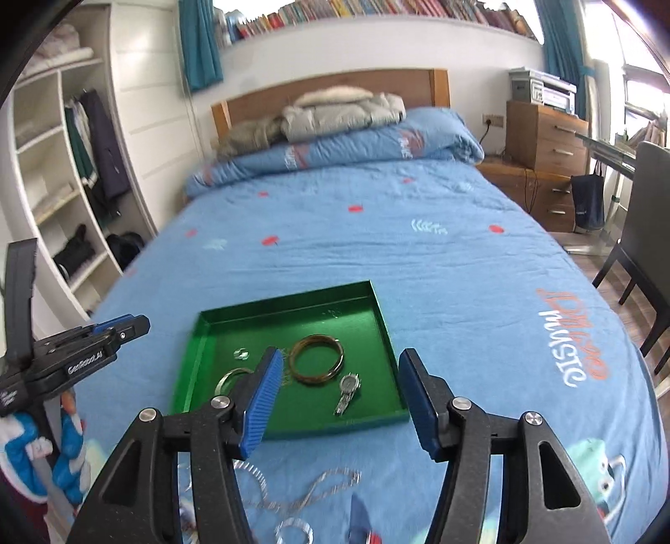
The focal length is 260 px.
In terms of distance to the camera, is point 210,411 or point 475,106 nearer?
point 210,411

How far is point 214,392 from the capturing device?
12.25 inches

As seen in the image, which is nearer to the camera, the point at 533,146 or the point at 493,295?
the point at 493,295

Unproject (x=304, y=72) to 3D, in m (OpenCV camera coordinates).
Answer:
(-0.235, -1.355, 1.212)

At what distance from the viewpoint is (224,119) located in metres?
1.367

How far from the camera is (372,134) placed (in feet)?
3.455

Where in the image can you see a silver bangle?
[228, 379]

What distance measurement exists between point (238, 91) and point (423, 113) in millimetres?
1228

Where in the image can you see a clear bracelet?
[295,529]

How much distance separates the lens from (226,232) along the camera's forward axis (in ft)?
2.352

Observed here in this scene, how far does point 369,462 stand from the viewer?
0.736 feet

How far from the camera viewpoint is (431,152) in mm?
1058

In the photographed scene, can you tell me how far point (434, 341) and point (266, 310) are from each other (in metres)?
0.266

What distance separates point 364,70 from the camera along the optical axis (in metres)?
1.151

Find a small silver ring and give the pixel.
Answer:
[241,355]

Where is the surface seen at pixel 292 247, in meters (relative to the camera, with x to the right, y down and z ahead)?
(-0.112, -0.088, 0.583)

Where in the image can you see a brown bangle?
(317, 358)

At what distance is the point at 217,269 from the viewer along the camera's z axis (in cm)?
55.7

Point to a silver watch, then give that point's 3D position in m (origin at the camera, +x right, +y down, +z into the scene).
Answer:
(348, 391), at (0.008, 0.121, 0.277)

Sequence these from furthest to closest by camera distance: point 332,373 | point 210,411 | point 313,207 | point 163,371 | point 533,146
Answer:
point 533,146
point 313,207
point 163,371
point 332,373
point 210,411

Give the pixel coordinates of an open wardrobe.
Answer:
(63, 188)

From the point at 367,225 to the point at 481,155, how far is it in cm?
92.5

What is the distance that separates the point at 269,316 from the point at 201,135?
1.858 meters
